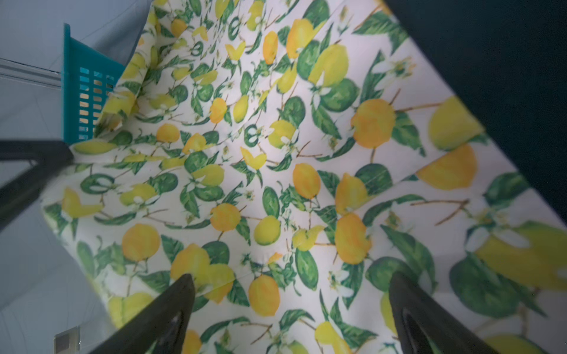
Depth reading at the spot at pixel (467, 83), in centimeters?
Answer: Maybe 8.4 cm.
The spot at pixel (67, 203) is how far from the camera, in centimeters?
Answer: I'd estimate 14.7 cm.
what is distance of the spot at pixel (298, 323) to the camera
[centimeters]
Answer: It's roughly 13.1 cm from the lens.
How far back from the lens is the spot at pixel (367, 240), in centimeters?
Answer: I'd say 11.0 cm.
Not the pixel distance, the real one: how far is the spot at pixel (417, 189) from the spot at pixel (467, 83), in centimeters?
Answer: About 4.6 cm.
